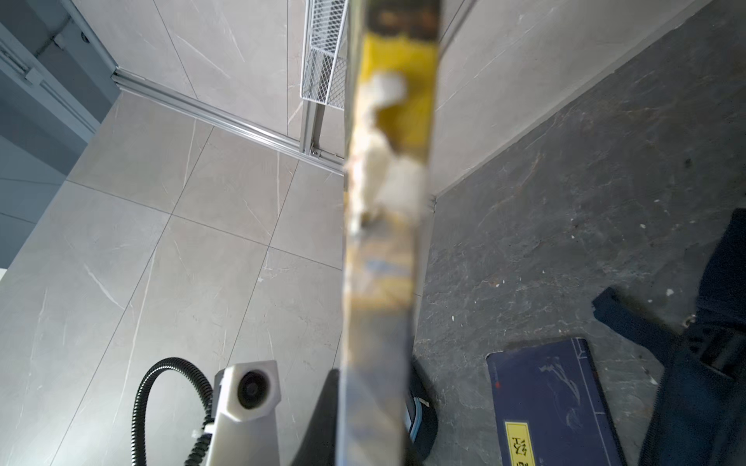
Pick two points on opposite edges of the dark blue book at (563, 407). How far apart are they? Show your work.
Actual size ≈ 13.1 cm
Edge pixels: (496, 420), (604, 400)
Size in pixels = √((604 − 496)² + (420 − 400)²) = 110 px
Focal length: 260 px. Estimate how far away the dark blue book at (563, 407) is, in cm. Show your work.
Distance = focal length × actual size / size in pixels = 260 × 13.1 / 110 = 31.0 cm
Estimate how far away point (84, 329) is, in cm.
55.8
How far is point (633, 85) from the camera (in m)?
0.331
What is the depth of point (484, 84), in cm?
46.7
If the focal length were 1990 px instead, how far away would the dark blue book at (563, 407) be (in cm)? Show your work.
Distance = focal length × actual size / size in pixels = 1990 × 13.1 / 110 = 237.0 cm
